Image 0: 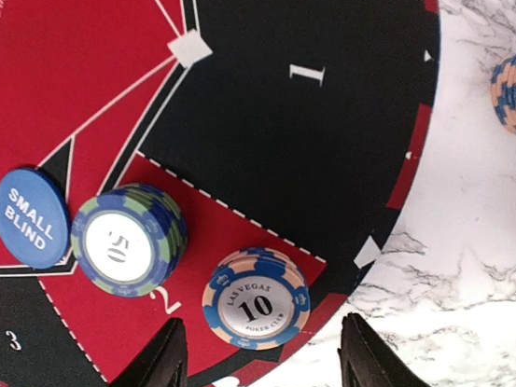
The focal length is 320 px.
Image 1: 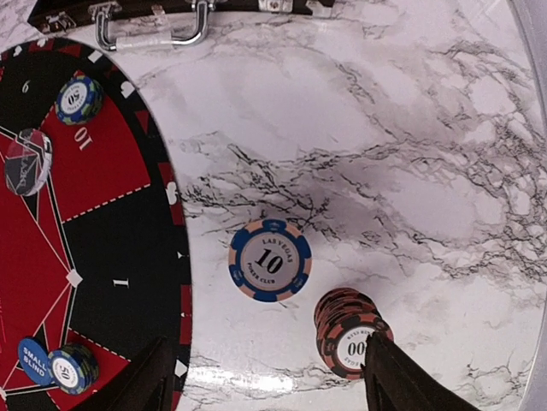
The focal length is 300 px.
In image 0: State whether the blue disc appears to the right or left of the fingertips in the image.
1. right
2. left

2

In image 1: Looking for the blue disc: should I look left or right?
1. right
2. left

2

